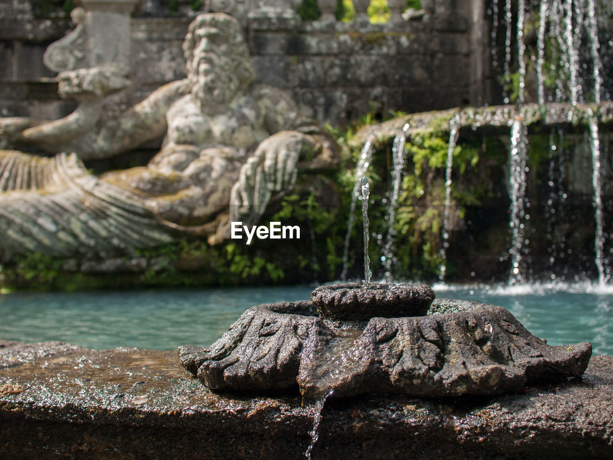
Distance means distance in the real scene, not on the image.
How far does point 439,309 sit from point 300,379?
72cm

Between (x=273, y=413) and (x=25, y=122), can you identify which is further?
(x=25, y=122)

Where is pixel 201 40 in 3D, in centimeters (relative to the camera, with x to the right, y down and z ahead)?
(-111, -199, 609)

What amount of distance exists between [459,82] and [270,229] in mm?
3738

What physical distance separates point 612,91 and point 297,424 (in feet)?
22.8

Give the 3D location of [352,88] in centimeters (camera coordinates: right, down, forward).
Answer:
(61, -187, 766)

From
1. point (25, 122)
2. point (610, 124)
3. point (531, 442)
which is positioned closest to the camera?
point (531, 442)

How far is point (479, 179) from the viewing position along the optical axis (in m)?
5.91

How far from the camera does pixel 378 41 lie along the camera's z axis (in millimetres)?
7613

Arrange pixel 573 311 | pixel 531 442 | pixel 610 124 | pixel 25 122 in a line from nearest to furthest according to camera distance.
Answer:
pixel 531 442 < pixel 573 311 < pixel 610 124 < pixel 25 122

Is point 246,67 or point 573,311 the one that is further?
point 246,67

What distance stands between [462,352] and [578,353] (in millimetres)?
371

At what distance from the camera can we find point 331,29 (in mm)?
7570

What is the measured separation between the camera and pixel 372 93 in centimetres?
767

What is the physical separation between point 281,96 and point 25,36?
3874 millimetres

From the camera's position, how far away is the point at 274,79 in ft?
24.9

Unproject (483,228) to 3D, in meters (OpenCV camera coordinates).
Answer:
(1.84, -0.01, 6.00)

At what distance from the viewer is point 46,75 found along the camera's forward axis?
7945 mm

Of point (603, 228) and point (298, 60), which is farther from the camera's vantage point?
point (298, 60)

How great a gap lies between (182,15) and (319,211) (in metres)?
3.94

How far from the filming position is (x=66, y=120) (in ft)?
21.5

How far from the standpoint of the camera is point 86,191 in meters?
5.64

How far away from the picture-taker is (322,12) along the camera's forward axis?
7.77 m
